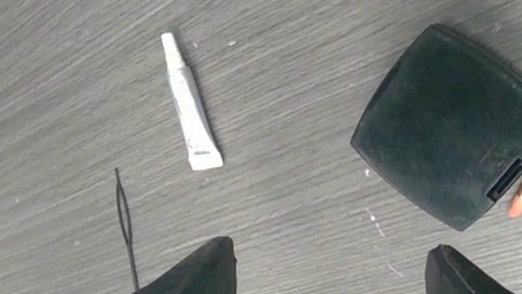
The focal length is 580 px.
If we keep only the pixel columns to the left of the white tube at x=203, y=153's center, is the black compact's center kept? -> no
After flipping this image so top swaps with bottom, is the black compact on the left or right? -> right
